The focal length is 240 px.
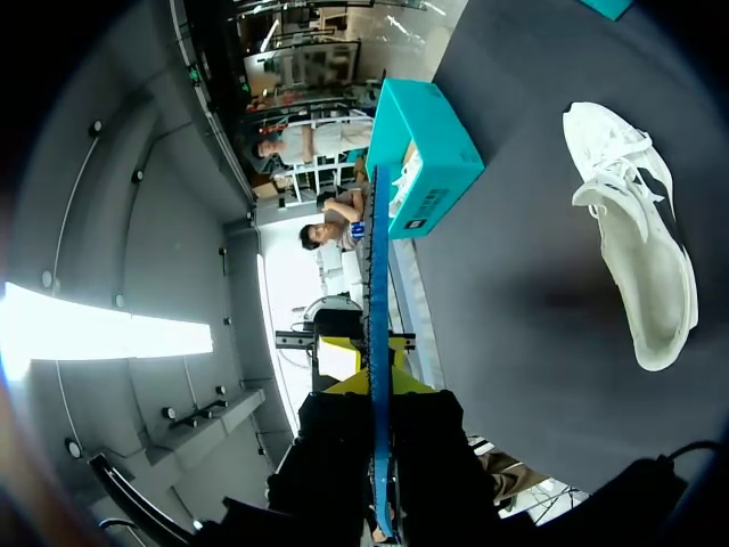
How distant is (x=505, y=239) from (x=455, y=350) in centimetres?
40.7

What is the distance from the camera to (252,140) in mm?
2579

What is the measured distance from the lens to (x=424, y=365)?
1203 mm

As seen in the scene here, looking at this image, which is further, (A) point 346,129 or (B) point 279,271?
(B) point 279,271

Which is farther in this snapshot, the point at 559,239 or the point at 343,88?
the point at 343,88

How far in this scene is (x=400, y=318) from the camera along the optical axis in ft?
4.184

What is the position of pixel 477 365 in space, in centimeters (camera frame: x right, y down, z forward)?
(24.9, 22.1, 56.2)

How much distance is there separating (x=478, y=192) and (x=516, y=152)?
5.47 inches

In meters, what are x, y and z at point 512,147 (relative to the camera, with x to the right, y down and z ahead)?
(0.222, -0.227, 0.320)

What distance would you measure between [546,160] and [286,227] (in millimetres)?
5046

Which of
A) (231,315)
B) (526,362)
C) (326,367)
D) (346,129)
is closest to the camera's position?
(326,367)

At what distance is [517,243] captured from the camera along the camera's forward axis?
1.218ft

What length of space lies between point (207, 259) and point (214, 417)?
2.804 meters

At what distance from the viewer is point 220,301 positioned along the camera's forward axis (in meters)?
3.939

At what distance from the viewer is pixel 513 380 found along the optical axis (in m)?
0.424

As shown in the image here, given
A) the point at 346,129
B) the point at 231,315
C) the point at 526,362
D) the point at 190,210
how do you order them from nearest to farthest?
the point at 526,362, the point at 346,129, the point at 190,210, the point at 231,315

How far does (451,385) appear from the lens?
738 mm

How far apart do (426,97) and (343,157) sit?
383.3 cm

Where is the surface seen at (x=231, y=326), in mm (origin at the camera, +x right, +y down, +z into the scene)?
(-3136, 959, 4224)

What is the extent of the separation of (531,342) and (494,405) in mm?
234

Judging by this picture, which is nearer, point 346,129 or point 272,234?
point 346,129

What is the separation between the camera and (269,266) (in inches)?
179.16

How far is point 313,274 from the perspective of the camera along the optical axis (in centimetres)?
457.1
